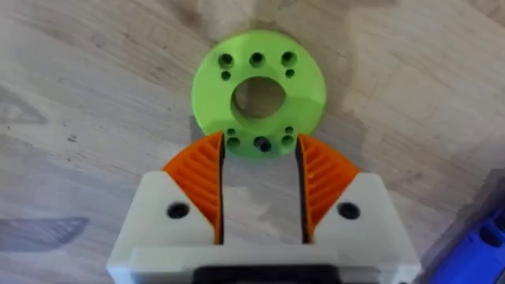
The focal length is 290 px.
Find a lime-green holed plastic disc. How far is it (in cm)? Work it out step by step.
Position in the image: (260, 54)
Edges: (207, 55), (309, 132)
Apparent size = sqrt((309 - 207)^2 + (132 - 55)^2) = 128 px
Real size: about 8.9 cm
Depth = focal length * real size / apparent size = 290 * 8.9 / 128 = 20.2 cm
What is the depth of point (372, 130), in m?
0.230
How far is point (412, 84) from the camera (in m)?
0.213
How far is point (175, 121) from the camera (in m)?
0.222
